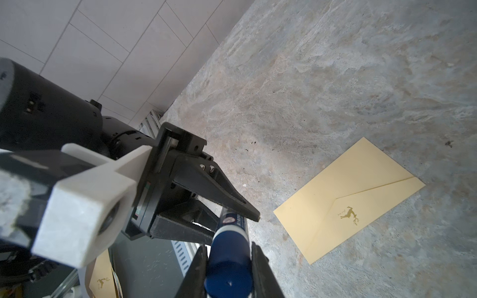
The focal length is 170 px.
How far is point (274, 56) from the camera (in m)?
0.453
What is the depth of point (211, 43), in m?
0.618
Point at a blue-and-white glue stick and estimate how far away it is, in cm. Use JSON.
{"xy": [229, 280], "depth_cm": 7.9}
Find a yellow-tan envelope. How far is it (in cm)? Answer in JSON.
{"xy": [365, 183], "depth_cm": 29.7}
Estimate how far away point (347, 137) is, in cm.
32.7
